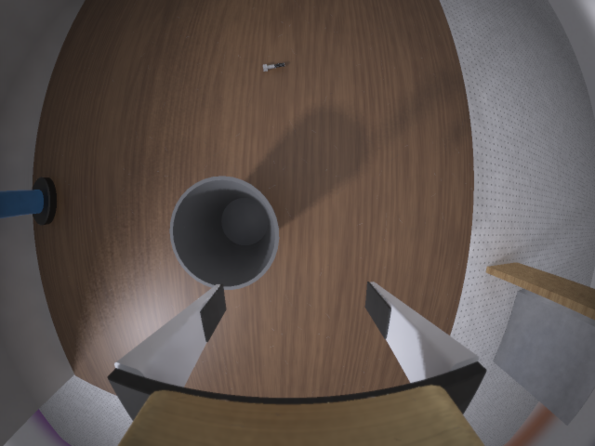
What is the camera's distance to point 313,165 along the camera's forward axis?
0.272 meters

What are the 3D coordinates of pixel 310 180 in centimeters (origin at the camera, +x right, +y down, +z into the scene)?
(1.6, -5.0, 27.3)

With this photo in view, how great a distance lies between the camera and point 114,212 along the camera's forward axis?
26.5 cm

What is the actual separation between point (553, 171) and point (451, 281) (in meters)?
2.107

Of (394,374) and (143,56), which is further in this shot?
(394,374)

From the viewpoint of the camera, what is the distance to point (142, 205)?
266mm

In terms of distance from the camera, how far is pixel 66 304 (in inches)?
10.84

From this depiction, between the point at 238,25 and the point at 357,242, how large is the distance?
353 millimetres

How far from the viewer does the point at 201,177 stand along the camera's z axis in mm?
267

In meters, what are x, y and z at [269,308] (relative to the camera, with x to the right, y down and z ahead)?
(-0.037, 0.111, 0.288)

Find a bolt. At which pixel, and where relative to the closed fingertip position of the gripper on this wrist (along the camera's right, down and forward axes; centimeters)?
(272, 66), offset (-3.0, -24.4, 11.7)

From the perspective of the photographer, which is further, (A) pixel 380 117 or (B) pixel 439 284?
(B) pixel 439 284

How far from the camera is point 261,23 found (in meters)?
0.245

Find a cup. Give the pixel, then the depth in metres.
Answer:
[224, 232], 0.271 metres

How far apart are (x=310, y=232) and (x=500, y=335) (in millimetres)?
1992

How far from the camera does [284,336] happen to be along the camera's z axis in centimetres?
29.4

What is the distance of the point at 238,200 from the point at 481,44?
1.961 metres

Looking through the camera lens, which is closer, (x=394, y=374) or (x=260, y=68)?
(x=260, y=68)

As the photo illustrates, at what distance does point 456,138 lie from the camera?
0.902 ft
